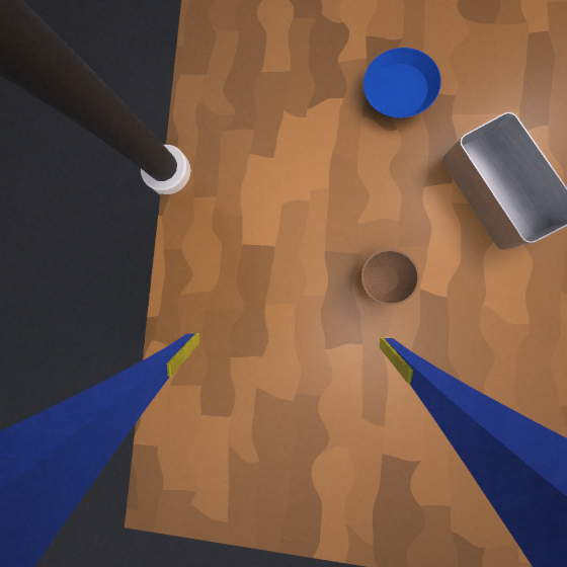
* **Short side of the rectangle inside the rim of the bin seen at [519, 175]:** 9.1 centimetres
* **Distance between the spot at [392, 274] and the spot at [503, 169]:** 26.5 centimetres
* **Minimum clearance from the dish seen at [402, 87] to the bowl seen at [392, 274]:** 23.8 centimetres
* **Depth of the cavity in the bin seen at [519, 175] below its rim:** 4.8 centimetres
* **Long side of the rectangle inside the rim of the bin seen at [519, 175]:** 19.2 centimetres
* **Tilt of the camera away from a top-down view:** 7°
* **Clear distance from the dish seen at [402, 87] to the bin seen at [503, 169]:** 8.1 centimetres
